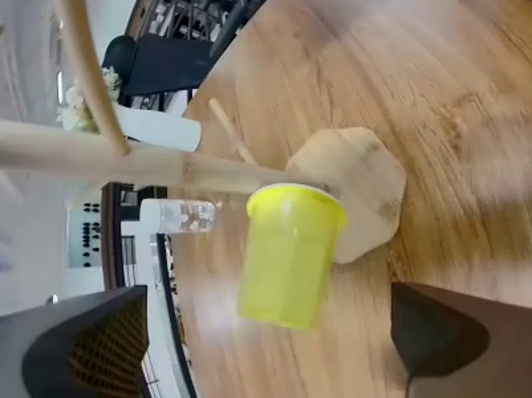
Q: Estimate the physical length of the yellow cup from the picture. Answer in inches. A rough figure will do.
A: 3 in.
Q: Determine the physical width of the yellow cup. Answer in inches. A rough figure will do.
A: 2 in.
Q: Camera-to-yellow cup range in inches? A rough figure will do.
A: 4 in.
